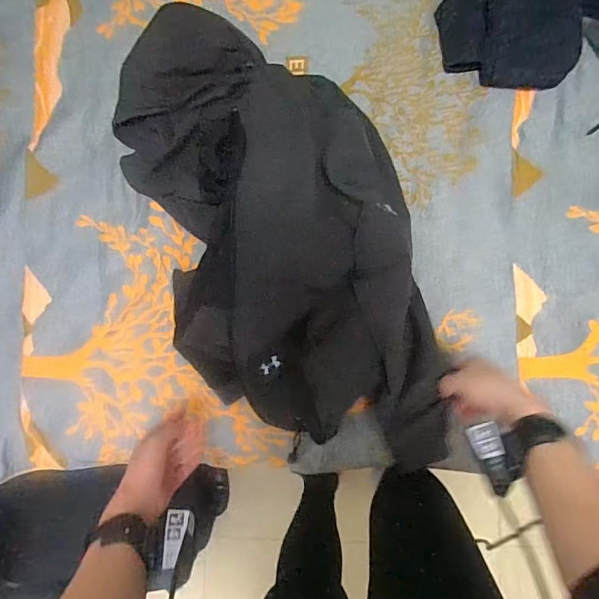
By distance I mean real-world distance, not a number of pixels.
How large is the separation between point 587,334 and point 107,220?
2.694 ft

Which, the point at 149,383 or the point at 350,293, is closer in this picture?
the point at 350,293

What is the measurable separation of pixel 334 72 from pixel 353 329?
432mm

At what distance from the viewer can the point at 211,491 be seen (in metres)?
1.235

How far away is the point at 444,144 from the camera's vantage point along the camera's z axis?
28.98 inches

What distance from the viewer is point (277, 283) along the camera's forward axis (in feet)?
2.238

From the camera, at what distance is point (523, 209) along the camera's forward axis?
73.2 cm

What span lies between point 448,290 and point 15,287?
721mm

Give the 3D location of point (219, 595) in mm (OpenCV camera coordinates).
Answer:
(-222, 820, 1236)

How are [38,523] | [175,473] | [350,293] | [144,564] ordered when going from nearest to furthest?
[144,564]
[175,473]
[350,293]
[38,523]

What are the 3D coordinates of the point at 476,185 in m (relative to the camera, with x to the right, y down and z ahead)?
(0.294, -0.189, 0.730)

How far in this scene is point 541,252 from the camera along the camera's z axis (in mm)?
731

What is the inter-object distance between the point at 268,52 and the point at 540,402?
72.8cm

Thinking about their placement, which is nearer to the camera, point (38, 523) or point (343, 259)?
point (343, 259)

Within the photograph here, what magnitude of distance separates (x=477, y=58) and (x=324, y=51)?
260mm

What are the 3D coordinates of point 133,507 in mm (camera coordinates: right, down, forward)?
(-180, 225, 481)

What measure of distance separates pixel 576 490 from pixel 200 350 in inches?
20.22

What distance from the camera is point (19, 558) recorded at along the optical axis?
1.141 metres

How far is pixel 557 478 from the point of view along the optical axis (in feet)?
1.322

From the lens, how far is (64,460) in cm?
77.0

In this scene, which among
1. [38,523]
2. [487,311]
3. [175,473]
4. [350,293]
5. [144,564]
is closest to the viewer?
[144,564]

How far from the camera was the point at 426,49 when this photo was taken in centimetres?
74.1
